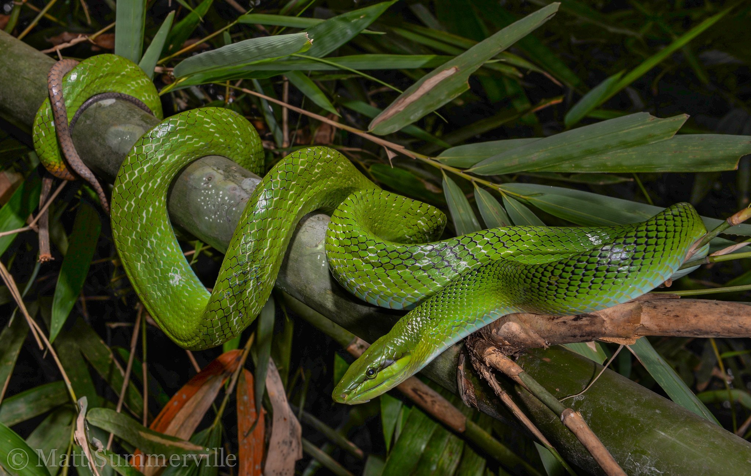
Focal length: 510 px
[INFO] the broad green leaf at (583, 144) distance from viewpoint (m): 0.277
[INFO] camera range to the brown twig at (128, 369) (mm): 406
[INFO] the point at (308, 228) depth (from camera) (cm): 26.2
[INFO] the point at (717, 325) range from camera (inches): 7.0
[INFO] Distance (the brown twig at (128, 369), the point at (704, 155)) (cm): 41.7
